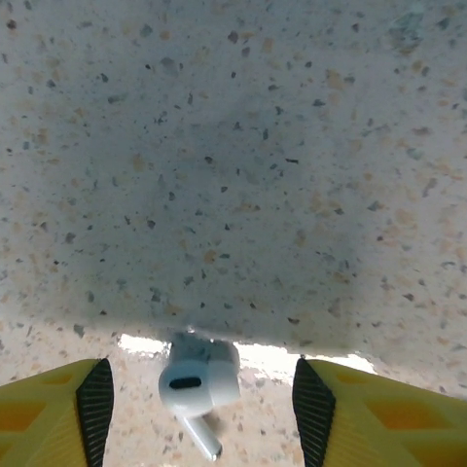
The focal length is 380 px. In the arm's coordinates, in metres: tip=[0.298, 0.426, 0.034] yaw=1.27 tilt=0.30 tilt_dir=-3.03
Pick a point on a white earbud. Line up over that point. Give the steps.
White earbud: pixel (197, 382)
Spot straight below the gripper: (209, 345)
Gap right in the image ≈ -0.003 m
Gap up in the image ≈ -0.008 m
Image right, in the arm's axes = (cos(yaw), sin(yaw)) = (cos(1.27), sin(1.27)) = (0.296, 0.955)
Image up, in the arm's axes = (-sin(yaw), cos(yaw)) = (-0.955, 0.296)
Move = gap right × image right + gap up × image up = -0.003 × (0.296, 0.955) + (-0.008) × (-0.955, 0.296) = (0.007, -0.005) m
New position = tip + move = (0.298, 0.426) + (0.007, -0.005) = (0.305, 0.421) m
Length of the move = √(0.007² + (-0.005)²) = 0.009 m
Lined up before the move (within 0.02 m)? 0.009 < 0.02, so yes
